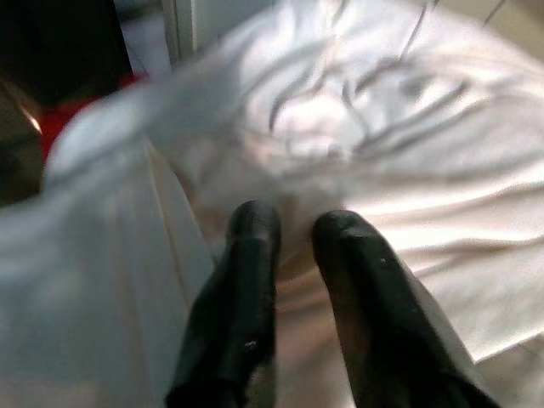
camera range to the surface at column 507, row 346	8.8 centimetres
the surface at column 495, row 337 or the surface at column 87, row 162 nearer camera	The surface at column 495, row 337
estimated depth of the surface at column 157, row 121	19.2 centimetres
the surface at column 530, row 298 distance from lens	9.4 centimetres
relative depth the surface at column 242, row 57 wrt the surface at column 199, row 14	-18.1 centimetres
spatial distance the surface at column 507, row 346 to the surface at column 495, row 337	0.3 centimetres
